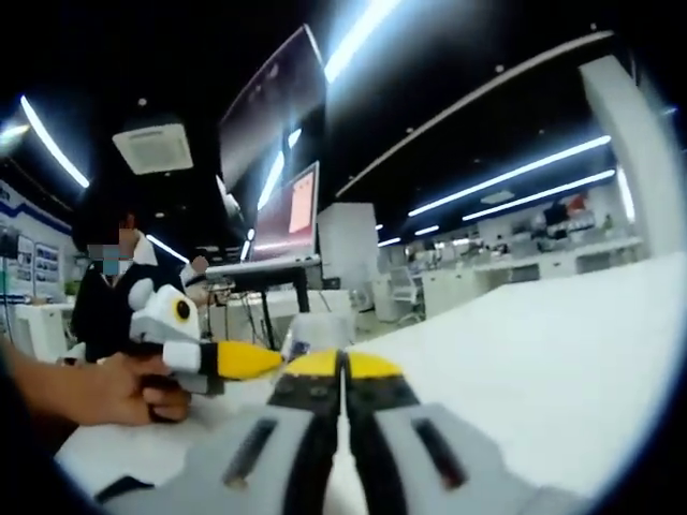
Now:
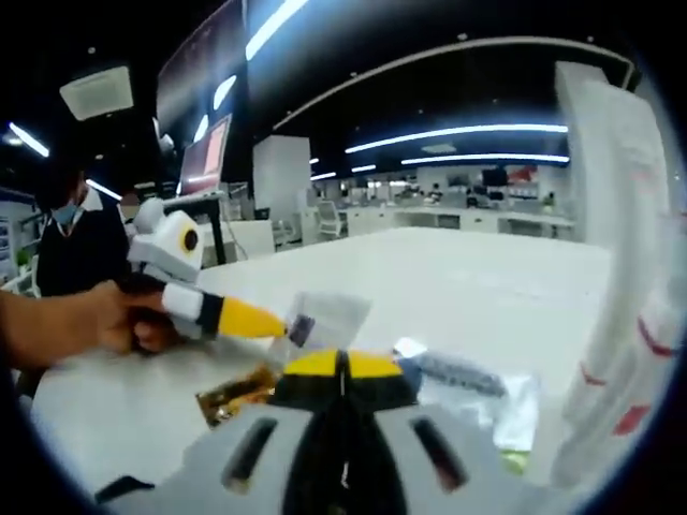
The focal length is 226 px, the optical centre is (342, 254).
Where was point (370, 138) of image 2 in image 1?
[431, 198]
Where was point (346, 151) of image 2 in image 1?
[409, 215]
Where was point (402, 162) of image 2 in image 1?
[463, 218]
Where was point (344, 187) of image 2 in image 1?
[408, 252]
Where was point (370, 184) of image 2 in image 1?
[436, 245]
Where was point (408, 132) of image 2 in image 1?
[466, 185]
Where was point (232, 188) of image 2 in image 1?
hidden
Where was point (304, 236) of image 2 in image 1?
[377, 305]
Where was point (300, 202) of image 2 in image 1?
[370, 270]
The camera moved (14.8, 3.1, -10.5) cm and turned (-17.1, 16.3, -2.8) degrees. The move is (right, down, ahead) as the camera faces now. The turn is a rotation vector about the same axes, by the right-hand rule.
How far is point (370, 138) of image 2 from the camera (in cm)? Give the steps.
In image 1: (431, 198)
Lens distortion: too large to triangulate
Depth ≈ 494.6 cm
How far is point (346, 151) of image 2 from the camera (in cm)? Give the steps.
In image 1: (409, 215)
Lens distortion: too large to triangulate
Depth ≈ 535.8 cm
